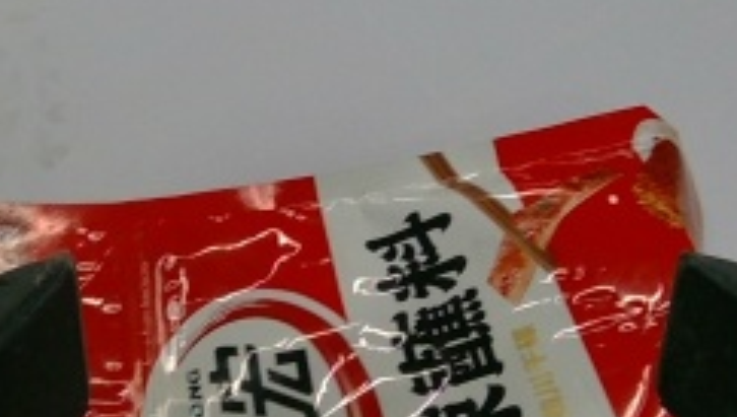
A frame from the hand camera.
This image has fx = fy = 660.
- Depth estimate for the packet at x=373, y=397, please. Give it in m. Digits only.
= 0.176
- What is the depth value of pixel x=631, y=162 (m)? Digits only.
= 0.205
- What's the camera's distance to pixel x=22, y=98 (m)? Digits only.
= 0.258
